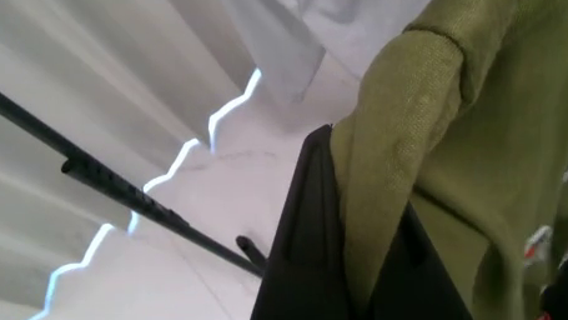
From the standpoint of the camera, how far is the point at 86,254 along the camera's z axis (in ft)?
4.930

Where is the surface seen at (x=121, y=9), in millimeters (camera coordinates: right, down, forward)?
(-460, -429, 1158)

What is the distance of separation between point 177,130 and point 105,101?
0.283 metres

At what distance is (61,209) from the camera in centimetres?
135.5

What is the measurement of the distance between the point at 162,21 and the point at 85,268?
91.3 centimetres

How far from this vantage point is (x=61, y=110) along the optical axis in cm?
119.6

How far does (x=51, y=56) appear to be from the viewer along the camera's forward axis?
1108 millimetres

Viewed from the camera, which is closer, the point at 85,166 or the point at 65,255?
the point at 85,166

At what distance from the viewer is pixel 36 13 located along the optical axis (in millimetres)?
1032

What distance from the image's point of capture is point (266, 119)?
1.504m

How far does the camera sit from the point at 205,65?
4.644 feet

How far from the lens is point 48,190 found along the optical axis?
1280mm

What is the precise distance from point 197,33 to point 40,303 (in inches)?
42.82

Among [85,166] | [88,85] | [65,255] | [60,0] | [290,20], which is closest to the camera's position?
[85,166]

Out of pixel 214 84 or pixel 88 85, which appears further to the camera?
pixel 214 84

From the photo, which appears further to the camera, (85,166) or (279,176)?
(279,176)

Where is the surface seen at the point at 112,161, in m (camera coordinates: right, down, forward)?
(-0.574, 0.006, 1.390)

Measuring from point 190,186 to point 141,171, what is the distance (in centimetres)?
18.4

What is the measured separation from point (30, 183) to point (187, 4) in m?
0.718

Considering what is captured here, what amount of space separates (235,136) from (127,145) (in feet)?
1.224

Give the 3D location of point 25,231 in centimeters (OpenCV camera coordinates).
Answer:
(-81.7, 22.8, 131.3)

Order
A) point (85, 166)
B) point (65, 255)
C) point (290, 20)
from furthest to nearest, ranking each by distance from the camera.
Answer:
1. point (65, 255)
2. point (290, 20)
3. point (85, 166)

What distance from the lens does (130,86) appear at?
1289 millimetres
